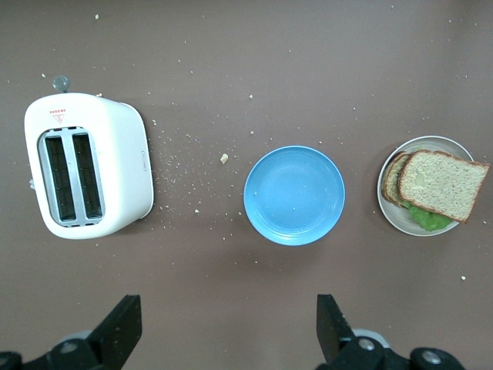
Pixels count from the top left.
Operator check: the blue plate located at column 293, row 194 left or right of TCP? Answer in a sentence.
Relative to the end effector, the blue plate located at column 293, row 194 falls on the right.
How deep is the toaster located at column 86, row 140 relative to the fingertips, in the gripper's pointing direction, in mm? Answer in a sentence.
The along-axis distance from the fingertips to the toaster located at column 86, row 140 works out to 298 mm.
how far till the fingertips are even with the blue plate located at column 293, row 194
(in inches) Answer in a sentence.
Moving straight along its axis, the tool tip reaches the level of the blue plate located at column 293, row 194 after 17.2 in.
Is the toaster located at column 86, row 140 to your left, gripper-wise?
yes
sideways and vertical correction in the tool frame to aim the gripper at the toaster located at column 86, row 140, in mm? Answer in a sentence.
To line the gripper up with the toaster located at column 86, row 140 in its own frame, it should move 238 mm to the left and 109 mm up.
